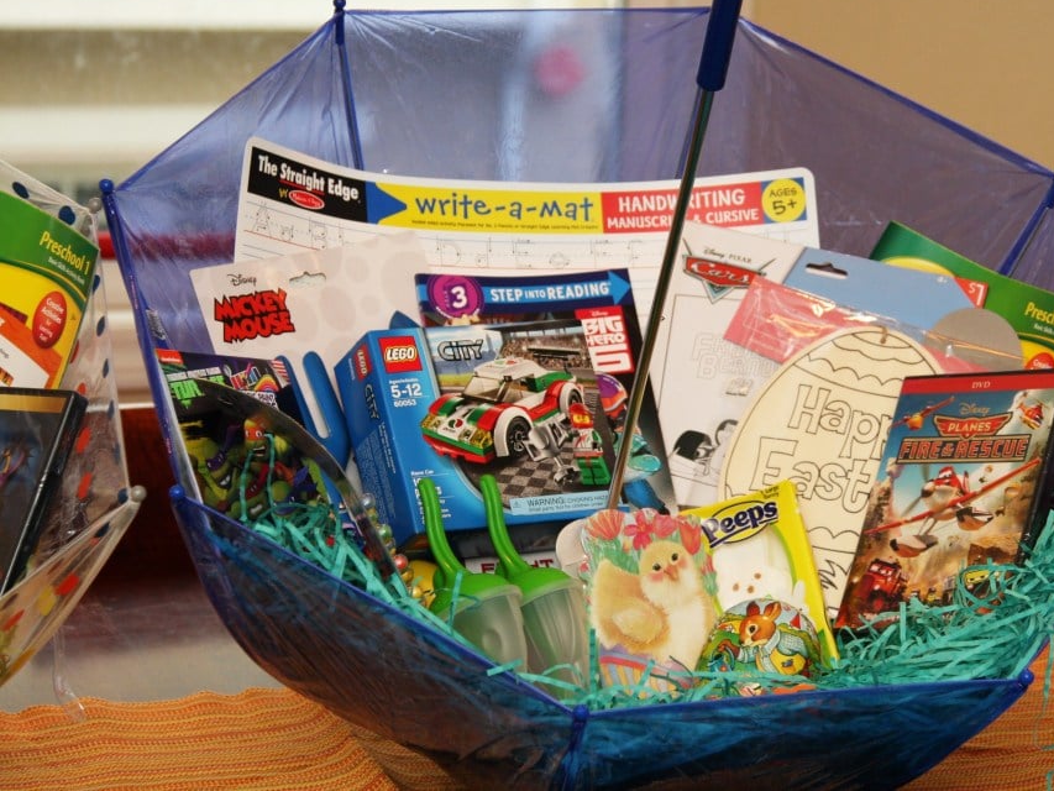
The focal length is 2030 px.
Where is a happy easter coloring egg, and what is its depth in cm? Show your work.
Position in the image: (827, 435)
Edges: (827, 606), (861, 326)
Span in pixels = √((861 − 827)² + (606 − 326)²) = 282 px
True span ≈ 20.1 cm
Depth = focal length × true span ÷ span in pixels = 2030 × 20.1 ÷ 282 = 144.7 cm
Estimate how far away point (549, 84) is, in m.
1.619
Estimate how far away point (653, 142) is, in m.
1.656
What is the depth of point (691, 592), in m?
1.332
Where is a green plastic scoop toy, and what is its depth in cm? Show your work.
Position in the image: (541, 602)
Edges: (481, 480), (585, 685)
Span in pixels = √((585 − 481)² + (685 − 480)²) = 230 px
True span ≈ 14.5 cm
Depth = focal length × true span ÷ span in pixels = 2030 × 14.5 ÷ 230 = 128.0 cm
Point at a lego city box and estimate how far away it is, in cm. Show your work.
Position in the image: (392, 428)
Edges: (375, 333), (415, 548)
Span in pixels = √((415 − 375)² + (548 − 333)²) = 219 px
True span ≈ 15.1 cm
Depth = focal length × true span ÷ span in pixels = 2030 × 15.1 ÷ 219 = 140.0 cm
